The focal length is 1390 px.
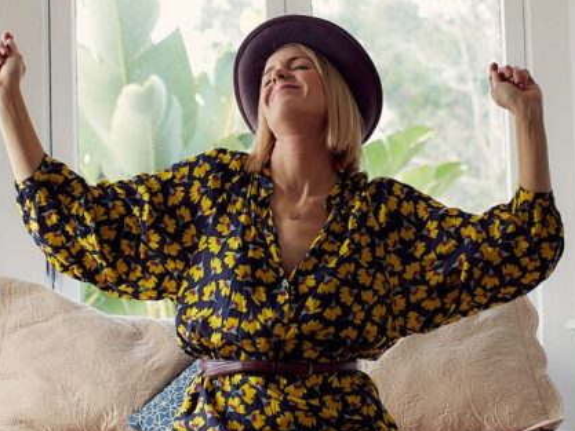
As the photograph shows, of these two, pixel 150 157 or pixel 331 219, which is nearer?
pixel 331 219

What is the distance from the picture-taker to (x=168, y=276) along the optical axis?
2.65 m

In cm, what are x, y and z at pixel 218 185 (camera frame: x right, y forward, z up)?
(-13, 270, 6)

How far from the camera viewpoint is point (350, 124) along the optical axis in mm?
2782

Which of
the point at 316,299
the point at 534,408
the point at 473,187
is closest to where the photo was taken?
the point at 316,299

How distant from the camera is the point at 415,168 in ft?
13.1

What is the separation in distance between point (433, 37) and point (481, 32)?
0.14 metres

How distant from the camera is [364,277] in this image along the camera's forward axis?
258 cm

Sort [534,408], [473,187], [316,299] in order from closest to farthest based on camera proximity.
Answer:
1. [316,299]
2. [534,408]
3. [473,187]

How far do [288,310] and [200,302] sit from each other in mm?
179

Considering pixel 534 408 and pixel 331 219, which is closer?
pixel 331 219

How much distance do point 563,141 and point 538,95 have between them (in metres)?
1.43

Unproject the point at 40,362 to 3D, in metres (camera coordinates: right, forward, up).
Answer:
(-0.61, 3.45, -0.36)

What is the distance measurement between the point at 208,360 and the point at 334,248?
12.2 inches

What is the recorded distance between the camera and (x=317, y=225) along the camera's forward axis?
2.66 m

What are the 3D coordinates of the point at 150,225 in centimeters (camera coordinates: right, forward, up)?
(-26, 264, -2)

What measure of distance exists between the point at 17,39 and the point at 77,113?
27 centimetres

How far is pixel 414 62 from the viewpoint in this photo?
4.04 m

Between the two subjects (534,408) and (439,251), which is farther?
(534,408)

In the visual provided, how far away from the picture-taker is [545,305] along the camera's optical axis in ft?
12.9

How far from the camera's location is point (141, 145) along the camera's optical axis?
13.1 ft

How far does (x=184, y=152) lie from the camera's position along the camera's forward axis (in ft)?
13.1

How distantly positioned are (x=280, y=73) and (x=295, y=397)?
663 millimetres
